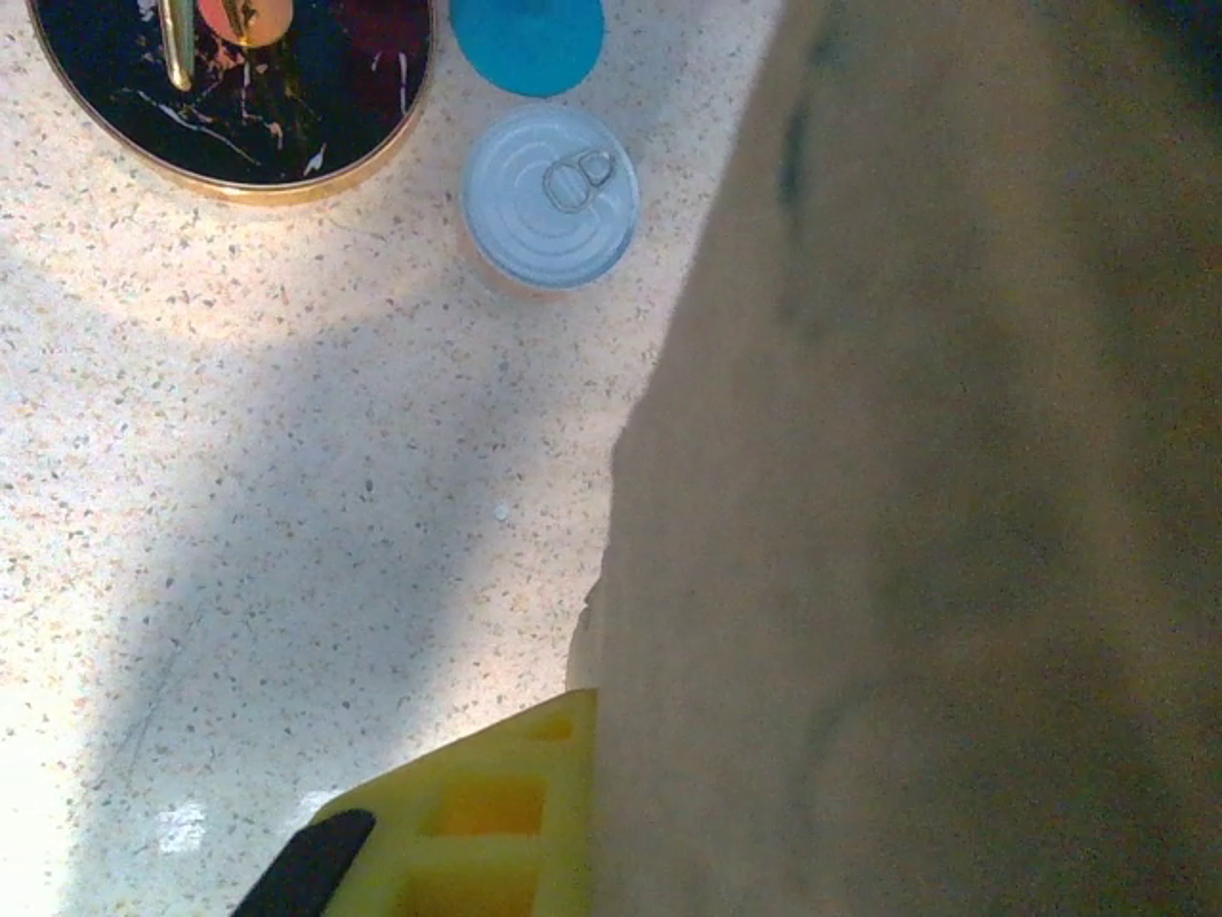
Query: camera to the round black gold-rimmed tray distance pls
[cm]
Result: 31.1
Query: Set the gripper width for the can at (548, 176): how wide is it in cm?
Result: 7.3
